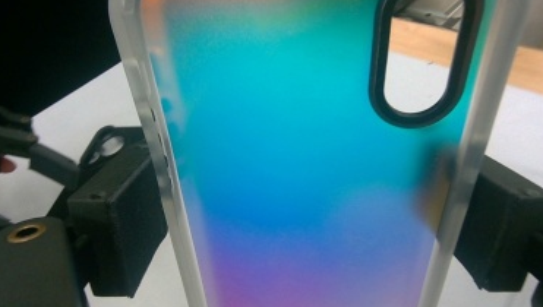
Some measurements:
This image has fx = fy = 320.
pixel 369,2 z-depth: 0.057 m.
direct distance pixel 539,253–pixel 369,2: 0.065 m.
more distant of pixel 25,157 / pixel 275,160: Pixel 25,157.
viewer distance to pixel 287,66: 0.063 m.
